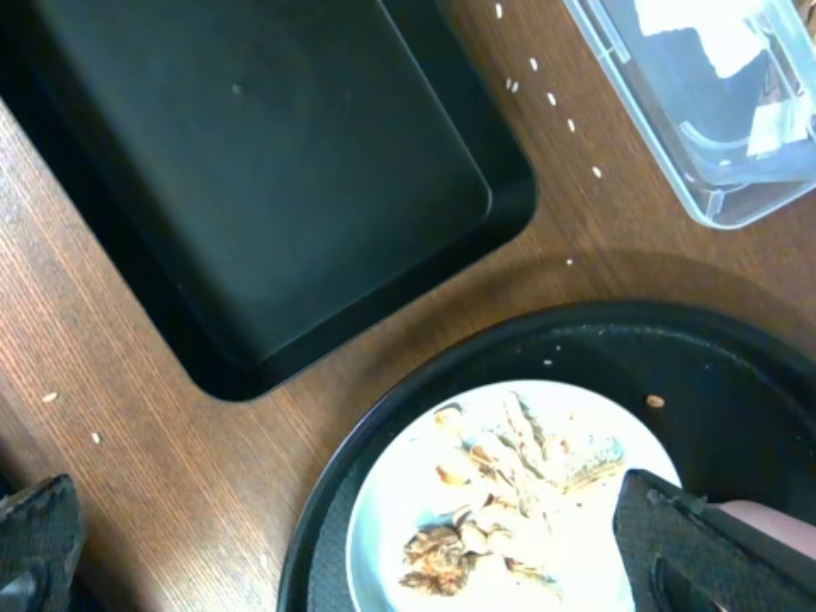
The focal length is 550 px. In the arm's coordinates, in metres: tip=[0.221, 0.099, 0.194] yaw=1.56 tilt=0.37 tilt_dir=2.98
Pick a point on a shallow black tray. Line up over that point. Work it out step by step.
Shallow black tray: at (769, 439)
Where the gripper would land: (330, 342)
Error right in the image: about 0.254 m
Error up in the image: about -0.060 m
Image right, in the arm's axes = (cos(yaw), sin(yaw)) = (cos(1.56), sin(1.56)) = (0.011, 1.000)
Image up, in the arm's axes = (-sin(yaw), cos(yaw)) = (-1.000, 0.011)
Move = error right * image right + error up * image up = 0.254 * (0.011, 1.000) + (-0.060) * (-1.000, 0.011) = (0.063, 0.253) m
New position = tip + move = (0.221, 0.099) + (0.063, 0.253) = (0.284, 0.352) m
Length of the move = sqrt(0.063^2 + 0.253^2) = 0.261 m
Lined up to begin with (within 0.02 m)? 0.261 >= 0.02, so no
